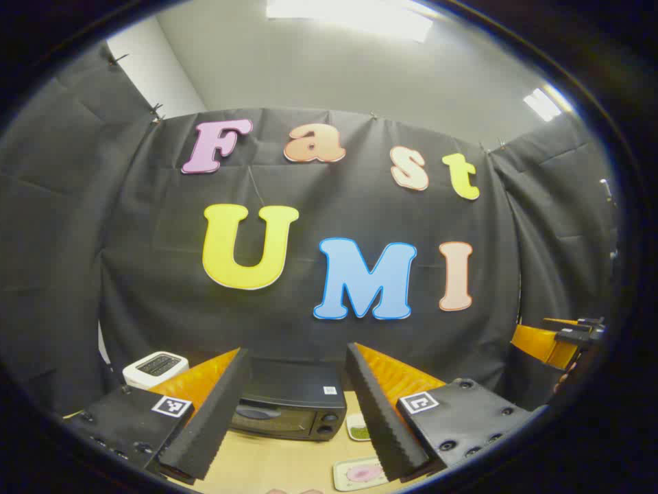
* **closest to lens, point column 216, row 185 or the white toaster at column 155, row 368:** the white toaster at column 155, row 368
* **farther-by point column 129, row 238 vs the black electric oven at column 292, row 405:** 255 mm
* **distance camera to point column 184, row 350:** 596 mm
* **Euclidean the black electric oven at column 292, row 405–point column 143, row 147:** 1326 mm
